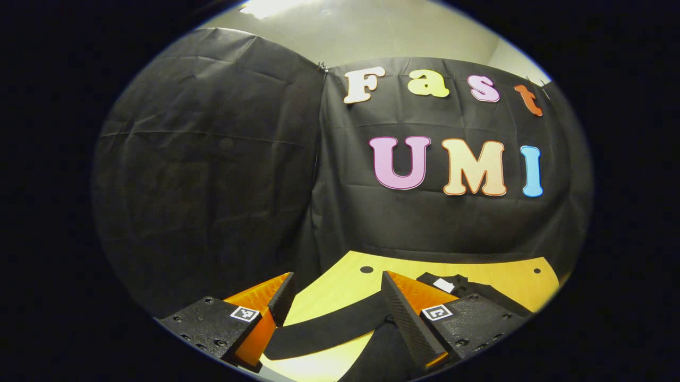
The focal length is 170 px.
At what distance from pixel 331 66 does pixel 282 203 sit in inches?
46.98

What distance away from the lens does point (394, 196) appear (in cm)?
81.1

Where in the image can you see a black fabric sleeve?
[324,329]

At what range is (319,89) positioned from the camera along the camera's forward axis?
3.068 ft

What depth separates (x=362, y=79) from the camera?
857 millimetres

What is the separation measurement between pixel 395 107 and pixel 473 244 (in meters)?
0.927

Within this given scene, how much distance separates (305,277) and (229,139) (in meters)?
0.901

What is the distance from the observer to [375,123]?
0.841 meters

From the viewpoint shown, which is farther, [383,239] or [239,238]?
[383,239]

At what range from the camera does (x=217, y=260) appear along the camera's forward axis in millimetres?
423

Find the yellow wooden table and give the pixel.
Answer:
(510, 276)

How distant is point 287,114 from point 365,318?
0.950m

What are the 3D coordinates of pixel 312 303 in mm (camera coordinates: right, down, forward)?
(-75, 346, 367)

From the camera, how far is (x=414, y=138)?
743 millimetres

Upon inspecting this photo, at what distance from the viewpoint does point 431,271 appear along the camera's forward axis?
505mm

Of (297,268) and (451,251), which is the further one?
(297,268)

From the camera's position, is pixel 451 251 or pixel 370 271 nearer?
pixel 370 271

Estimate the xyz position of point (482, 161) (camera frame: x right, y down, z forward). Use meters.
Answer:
(0.687, -0.172, 0.584)

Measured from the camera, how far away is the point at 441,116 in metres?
0.663
